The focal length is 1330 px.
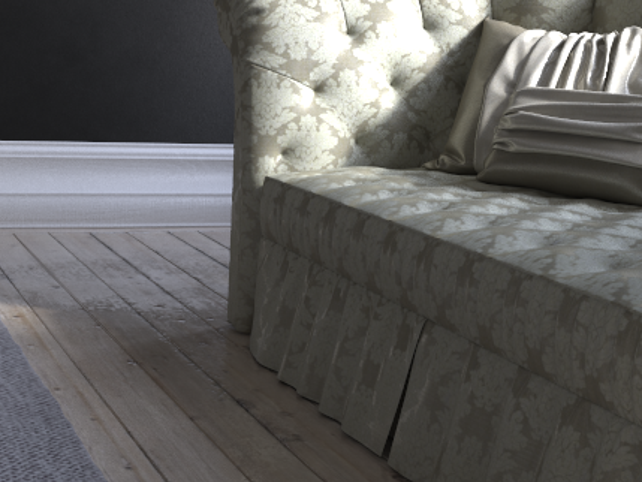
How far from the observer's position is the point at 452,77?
3497 mm

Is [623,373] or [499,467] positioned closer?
[623,373]

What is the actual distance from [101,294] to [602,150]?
1681mm

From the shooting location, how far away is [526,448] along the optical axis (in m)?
2.04

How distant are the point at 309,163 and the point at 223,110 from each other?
196 centimetres

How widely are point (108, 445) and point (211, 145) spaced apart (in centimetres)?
288

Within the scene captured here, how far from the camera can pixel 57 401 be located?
2.73m

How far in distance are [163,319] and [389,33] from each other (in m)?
0.97

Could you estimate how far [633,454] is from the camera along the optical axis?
1.81 metres

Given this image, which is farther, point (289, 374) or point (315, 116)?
point (315, 116)

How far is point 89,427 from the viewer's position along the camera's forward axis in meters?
2.59

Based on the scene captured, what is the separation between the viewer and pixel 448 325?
2.35 metres

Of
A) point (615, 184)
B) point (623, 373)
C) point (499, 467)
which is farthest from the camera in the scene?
point (615, 184)

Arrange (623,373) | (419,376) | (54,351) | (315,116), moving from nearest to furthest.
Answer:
(623,373)
(419,376)
(54,351)
(315,116)

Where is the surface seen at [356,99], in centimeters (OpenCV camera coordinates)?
(9, -37, 341)

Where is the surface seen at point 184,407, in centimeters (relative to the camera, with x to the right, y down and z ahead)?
(-28, 34, 275)

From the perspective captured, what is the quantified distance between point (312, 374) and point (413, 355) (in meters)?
0.40

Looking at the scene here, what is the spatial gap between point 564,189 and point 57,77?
106 inches

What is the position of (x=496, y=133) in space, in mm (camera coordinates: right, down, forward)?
(400, -244, 3011)

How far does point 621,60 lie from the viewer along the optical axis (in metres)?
3.14

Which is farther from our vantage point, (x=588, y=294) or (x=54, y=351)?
(x=54, y=351)

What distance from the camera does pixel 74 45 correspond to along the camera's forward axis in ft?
16.4

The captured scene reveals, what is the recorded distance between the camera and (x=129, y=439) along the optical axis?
252 centimetres
